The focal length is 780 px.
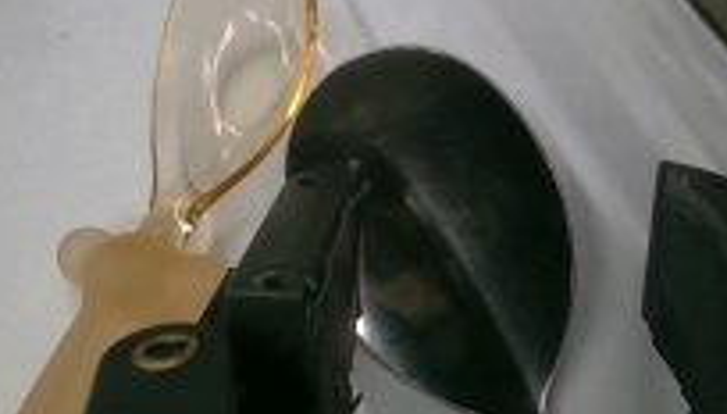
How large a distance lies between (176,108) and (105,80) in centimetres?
1.5

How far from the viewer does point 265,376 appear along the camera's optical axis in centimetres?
6.6

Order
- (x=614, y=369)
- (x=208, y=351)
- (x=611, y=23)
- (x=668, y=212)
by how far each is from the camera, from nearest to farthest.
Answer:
1. (x=208, y=351)
2. (x=668, y=212)
3. (x=614, y=369)
4. (x=611, y=23)

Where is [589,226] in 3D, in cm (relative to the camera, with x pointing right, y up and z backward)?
(3.4, -0.3, -11.3)

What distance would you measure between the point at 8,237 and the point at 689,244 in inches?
4.05

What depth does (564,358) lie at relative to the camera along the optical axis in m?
0.106

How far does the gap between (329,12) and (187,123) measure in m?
0.031

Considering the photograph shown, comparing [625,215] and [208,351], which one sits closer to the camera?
[208,351]

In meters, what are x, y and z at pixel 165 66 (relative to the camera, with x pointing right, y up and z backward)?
(-0.034, 0.025, -0.138)

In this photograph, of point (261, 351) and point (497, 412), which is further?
point (497, 412)

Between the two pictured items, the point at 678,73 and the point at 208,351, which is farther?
the point at 678,73

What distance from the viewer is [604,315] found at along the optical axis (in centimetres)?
10.7

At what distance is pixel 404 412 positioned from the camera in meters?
0.107

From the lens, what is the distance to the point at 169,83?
5.35 inches

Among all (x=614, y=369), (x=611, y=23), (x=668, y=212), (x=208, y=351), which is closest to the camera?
(x=208, y=351)

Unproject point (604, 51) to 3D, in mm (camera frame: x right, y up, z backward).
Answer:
(40, 26, -125)

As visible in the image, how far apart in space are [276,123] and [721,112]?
7.1cm

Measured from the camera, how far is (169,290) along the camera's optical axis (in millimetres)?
107

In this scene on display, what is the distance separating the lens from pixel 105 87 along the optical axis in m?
0.138

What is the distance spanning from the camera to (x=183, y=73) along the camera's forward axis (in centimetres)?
13.6

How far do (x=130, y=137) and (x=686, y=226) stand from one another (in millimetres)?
91

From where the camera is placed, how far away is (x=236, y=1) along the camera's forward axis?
0.141m

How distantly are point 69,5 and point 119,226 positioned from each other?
0.049 meters
